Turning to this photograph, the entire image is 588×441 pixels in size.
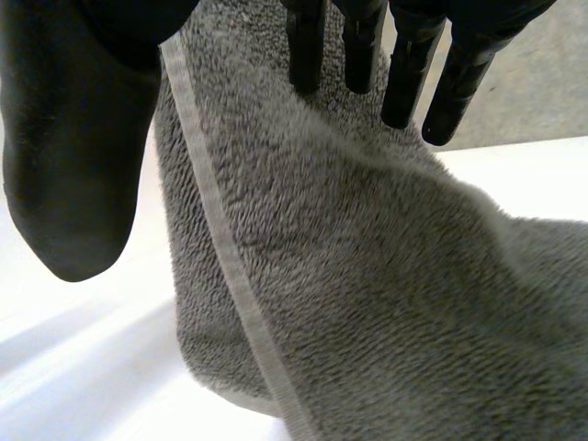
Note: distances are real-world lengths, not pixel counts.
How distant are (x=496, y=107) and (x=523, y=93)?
45mm

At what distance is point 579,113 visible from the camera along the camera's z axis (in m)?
0.563

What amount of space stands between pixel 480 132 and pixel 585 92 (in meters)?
0.157

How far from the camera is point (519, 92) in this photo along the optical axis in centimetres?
60.4

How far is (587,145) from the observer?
515 mm

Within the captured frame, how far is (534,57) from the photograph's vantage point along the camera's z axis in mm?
574

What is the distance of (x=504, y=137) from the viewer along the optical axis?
25.29 inches

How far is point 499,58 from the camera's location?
0.603m

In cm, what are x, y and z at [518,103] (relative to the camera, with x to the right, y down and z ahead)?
(38.8, -19.4, 61.1)

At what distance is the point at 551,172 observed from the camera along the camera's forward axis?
0.438m

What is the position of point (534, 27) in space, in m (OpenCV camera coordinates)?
(0.380, -0.298, 0.560)

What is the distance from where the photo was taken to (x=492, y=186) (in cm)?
43.8

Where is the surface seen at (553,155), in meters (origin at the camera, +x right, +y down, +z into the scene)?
(0.374, -0.088, 0.510)

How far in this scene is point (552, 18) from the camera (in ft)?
1.783
